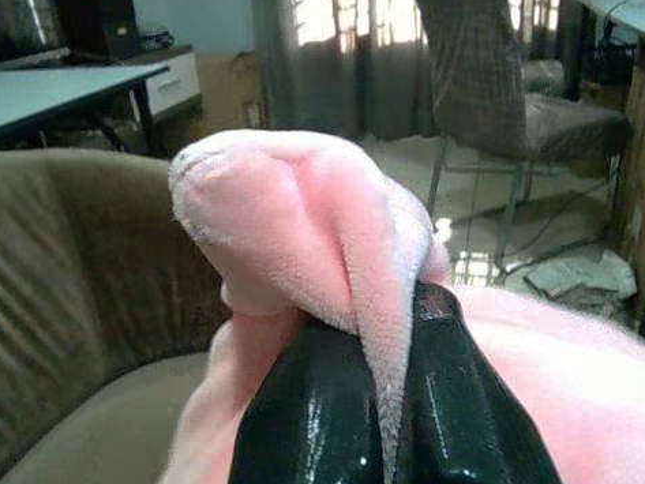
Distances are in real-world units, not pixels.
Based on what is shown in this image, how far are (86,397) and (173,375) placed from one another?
12.5 centimetres

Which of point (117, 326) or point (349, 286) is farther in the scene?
point (117, 326)

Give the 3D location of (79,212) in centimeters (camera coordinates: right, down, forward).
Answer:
(-34.8, -4.3, 79.9)

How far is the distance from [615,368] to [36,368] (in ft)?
2.53

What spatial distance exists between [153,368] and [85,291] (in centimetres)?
15.7

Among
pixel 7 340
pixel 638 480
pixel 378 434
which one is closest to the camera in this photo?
pixel 378 434

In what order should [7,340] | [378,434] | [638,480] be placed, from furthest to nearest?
1. [7,340]
2. [638,480]
3. [378,434]

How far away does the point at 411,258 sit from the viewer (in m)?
0.08

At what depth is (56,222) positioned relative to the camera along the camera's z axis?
0.79 metres

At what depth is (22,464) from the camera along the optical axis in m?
0.70

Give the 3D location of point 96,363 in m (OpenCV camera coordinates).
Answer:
(-0.331, 0.178, 0.813)

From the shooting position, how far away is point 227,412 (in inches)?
3.79

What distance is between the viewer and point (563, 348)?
108 mm

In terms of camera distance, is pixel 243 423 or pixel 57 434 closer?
pixel 243 423

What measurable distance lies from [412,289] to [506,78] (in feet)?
4.85

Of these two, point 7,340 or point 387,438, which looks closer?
point 387,438

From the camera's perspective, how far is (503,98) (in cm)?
145.3

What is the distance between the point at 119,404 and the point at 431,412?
2.642 feet

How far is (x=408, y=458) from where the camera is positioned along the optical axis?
0.204 ft

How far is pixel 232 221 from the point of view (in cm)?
8.0

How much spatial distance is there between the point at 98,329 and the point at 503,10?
1.15 m

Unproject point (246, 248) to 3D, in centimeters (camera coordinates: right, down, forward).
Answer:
(-1.1, 0.1, 8.0)

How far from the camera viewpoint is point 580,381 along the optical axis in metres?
0.10
